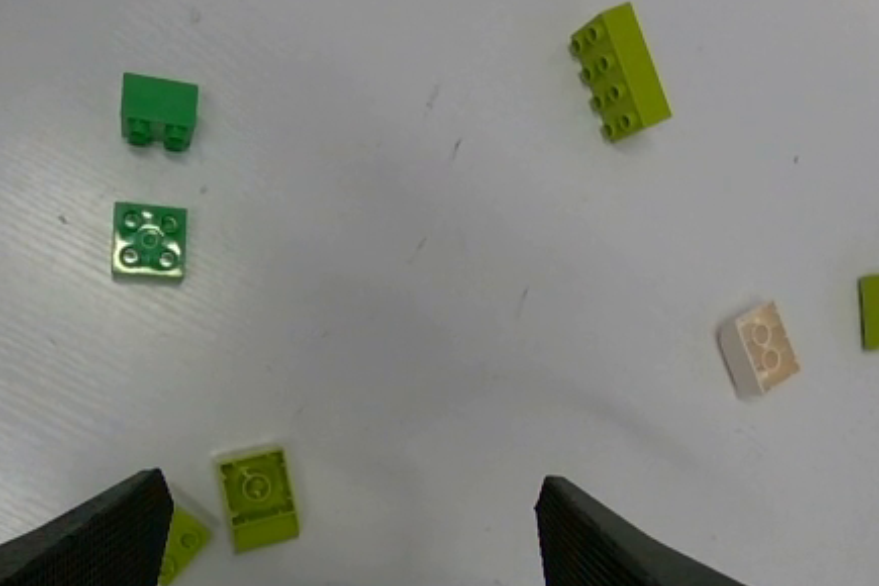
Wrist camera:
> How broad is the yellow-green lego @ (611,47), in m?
0.035 metres
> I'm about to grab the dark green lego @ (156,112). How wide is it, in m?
0.031 metres
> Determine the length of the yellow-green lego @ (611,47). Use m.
0.060 metres
